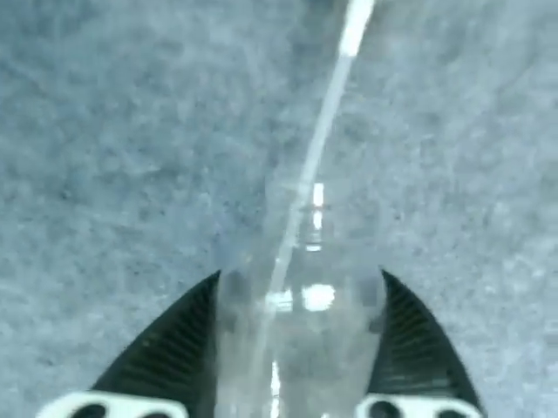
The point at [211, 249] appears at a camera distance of 0.12 m.
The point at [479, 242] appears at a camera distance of 0.12 m.
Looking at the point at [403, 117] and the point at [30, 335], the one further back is the point at [30, 335].
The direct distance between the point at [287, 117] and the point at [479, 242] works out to 0.07 m.
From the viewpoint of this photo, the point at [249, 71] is 0.10 m away.
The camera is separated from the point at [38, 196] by 0.11 m.
